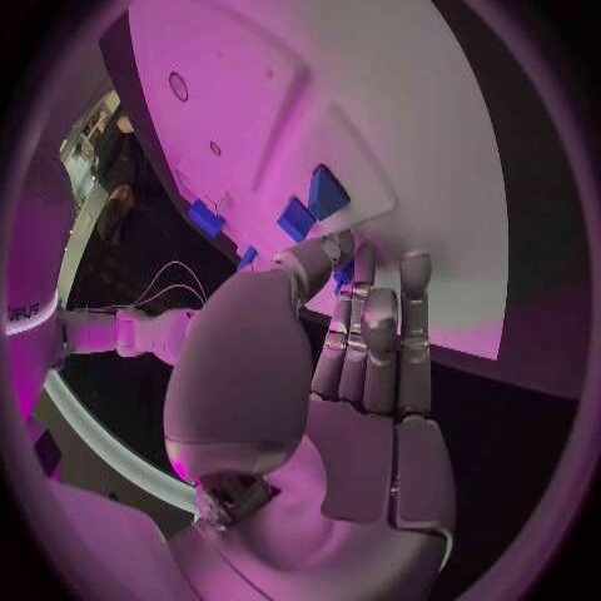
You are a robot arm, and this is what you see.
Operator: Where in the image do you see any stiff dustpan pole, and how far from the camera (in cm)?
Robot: This photo doesn't show any stiff dustpan pole.
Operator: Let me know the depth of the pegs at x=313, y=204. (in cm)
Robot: 8.0cm.
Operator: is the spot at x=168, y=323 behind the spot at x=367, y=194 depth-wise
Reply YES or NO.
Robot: YES.
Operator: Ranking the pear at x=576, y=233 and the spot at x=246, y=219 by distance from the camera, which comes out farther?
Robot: This photo doesn't show any pear.
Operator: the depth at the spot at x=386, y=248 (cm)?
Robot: 10.7cm.
